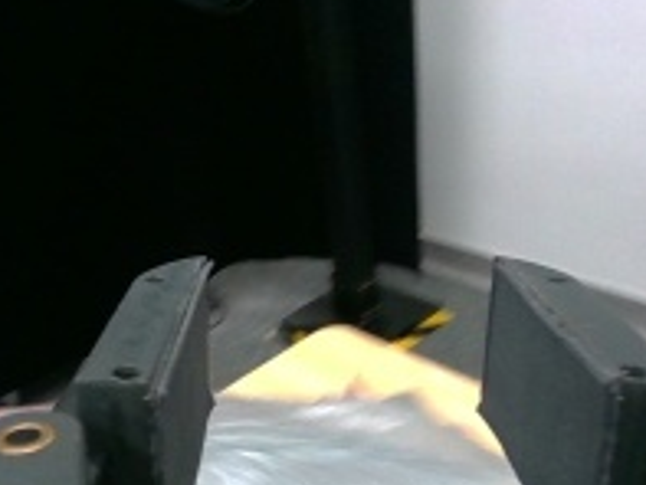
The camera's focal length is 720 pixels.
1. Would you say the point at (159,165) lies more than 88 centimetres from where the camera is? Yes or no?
Yes
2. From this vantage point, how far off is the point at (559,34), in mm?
About 1540 millimetres
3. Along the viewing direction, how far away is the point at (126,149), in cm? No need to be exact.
About 148 centimetres
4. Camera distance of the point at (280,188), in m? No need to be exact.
About 1.79 metres
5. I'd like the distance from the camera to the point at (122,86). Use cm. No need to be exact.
About 144 centimetres
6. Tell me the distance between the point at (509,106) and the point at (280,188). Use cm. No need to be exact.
About 58 centimetres
